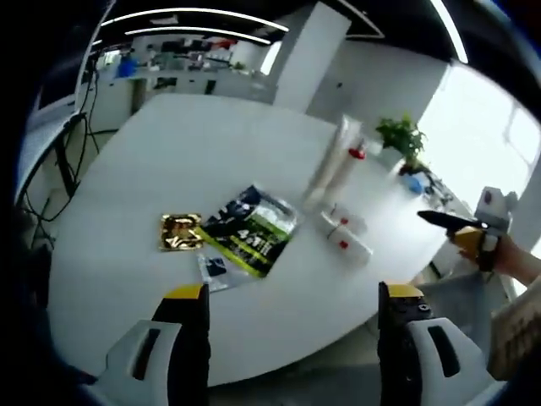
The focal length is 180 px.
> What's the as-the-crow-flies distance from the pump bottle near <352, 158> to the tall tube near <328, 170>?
Between the pump bottle near <352, 158> and the tall tube near <328, 170>, the distance is 2.3 inches.
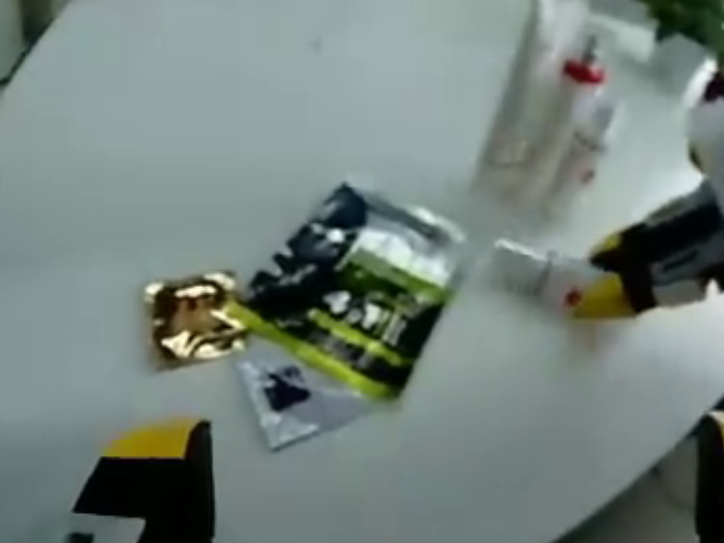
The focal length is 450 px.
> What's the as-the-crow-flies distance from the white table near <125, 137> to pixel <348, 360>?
Between the white table near <125, 137> and pixel <348, 360>, the distance is 11.7 inches.
